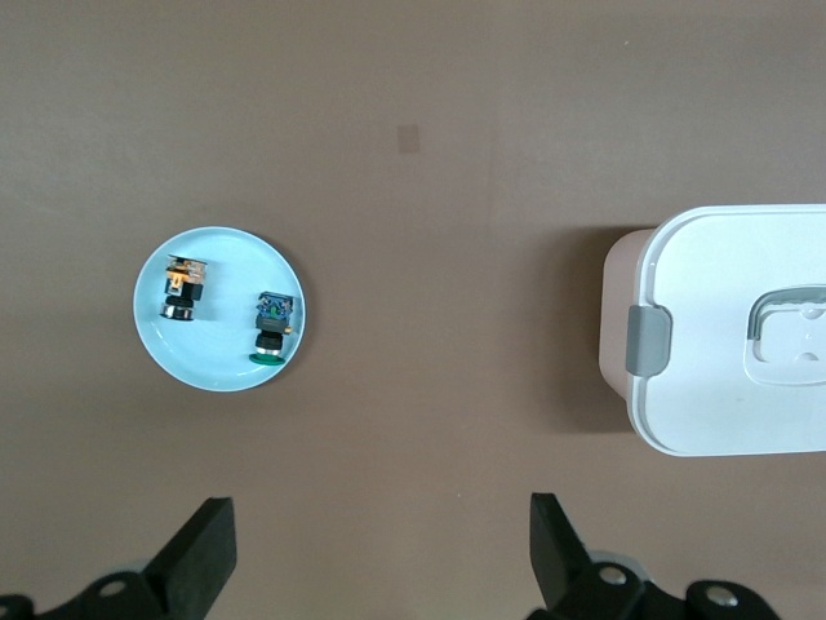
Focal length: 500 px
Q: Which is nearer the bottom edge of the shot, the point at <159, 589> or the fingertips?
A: The point at <159, 589>
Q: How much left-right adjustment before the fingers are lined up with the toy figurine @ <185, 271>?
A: Left: 9.2in
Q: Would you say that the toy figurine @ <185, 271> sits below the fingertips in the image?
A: No
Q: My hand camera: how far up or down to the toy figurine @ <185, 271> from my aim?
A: Up: 3.0in
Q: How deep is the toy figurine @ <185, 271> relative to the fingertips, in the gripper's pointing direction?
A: 14.4in
